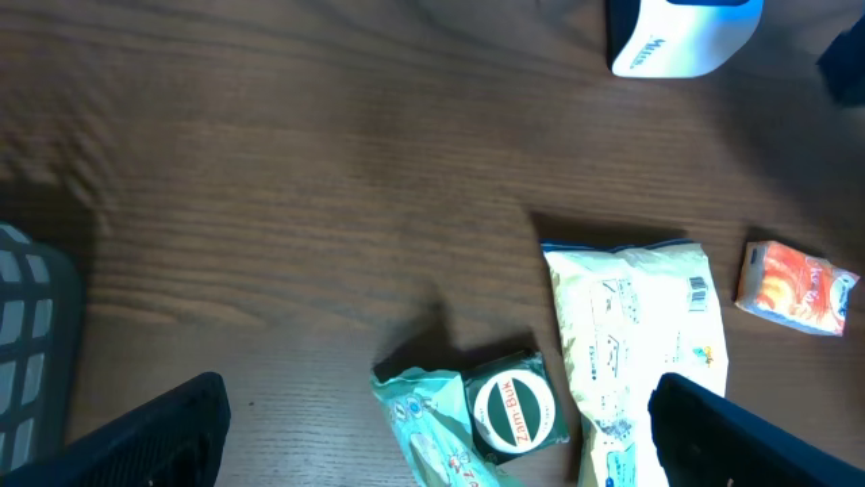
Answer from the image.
### From the camera's view, which side of the small orange packet @ column 794, row 288, left or right, is nearer to the gripper? Format: JSON
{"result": "left"}

### If the photo were mistakenly rotated 180 degrees and then flipped top-to-bottom, which side of centre would the small orange packet @ column 794, row 288 be on, right or left? Format: JSON
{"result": "left"}

